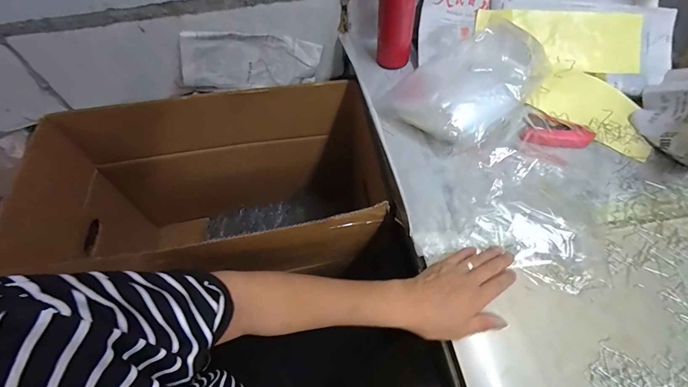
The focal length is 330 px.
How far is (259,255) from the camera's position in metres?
0.53

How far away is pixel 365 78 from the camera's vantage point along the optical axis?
64.1 cm

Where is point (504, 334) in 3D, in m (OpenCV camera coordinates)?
(0.189, 0.165, 0.384)

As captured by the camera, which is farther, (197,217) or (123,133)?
(197,217)

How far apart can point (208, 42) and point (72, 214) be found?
57.5 centimetres

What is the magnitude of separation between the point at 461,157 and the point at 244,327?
0.40 m

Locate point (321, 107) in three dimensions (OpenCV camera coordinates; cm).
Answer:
(-5.0, -19.4, 73.7)

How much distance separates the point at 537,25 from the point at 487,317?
57.5 centimetres

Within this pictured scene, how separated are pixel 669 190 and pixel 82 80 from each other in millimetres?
1139

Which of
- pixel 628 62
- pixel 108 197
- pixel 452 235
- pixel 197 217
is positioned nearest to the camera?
pixel 452 235

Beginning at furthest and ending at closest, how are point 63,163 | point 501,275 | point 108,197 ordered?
point 108,197 → point 63,163 → point 501,275

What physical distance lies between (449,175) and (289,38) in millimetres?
440

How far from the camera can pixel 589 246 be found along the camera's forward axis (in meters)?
0.43

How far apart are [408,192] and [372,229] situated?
10.2cm

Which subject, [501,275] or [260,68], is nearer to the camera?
[501,275]

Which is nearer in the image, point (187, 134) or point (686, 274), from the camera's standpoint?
point (686, 274)

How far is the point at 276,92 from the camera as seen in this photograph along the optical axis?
0.68 meters

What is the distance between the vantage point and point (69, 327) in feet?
0.61

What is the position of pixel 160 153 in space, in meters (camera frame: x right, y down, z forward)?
(-0.411, -0.089, 0.732)

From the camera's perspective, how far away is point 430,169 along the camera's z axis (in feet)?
1.66

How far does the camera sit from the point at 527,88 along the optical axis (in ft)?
1.76

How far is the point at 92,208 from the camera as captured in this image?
0.83 metres

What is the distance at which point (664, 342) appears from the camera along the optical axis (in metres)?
0.37
